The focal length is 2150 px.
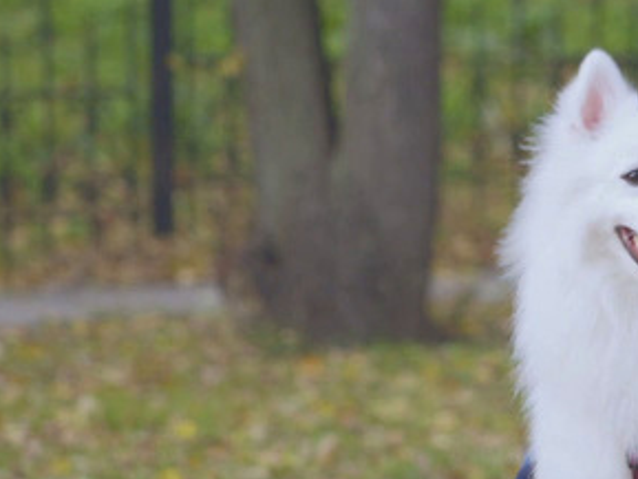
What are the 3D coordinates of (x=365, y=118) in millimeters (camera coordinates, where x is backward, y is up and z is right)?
(-10180, 571, 219)

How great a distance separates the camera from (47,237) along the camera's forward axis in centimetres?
1308

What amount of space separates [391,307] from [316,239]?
0.49m

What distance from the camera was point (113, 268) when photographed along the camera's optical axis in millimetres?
13045

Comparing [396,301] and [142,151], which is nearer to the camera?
[396,301]

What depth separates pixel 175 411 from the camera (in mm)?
9173

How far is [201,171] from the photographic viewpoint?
13.8 meters

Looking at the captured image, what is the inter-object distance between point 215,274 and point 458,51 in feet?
10.4

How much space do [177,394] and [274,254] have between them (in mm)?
1298

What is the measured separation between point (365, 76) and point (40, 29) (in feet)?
18.4

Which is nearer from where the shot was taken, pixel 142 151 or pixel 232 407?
pixel 232 407

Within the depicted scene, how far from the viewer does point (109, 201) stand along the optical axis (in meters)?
13.6

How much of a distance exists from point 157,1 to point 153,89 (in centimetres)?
52

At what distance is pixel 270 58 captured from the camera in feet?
34.3

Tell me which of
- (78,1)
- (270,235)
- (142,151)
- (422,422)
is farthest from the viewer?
(78,1)

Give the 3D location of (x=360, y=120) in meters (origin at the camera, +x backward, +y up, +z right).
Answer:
(-10.19, 0.56, 0.20)

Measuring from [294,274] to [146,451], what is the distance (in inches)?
85.6

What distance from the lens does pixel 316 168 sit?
10405 millimetres

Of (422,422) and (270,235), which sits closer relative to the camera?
(422,422)

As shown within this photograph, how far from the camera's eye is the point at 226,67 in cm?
1254

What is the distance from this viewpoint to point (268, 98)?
412 inches

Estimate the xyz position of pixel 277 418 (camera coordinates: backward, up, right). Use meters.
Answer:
(-9.01, -0.74, -0.17)

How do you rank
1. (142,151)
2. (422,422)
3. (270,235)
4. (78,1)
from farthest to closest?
(78,1) → (142,151) → (270,235) → (422,422)
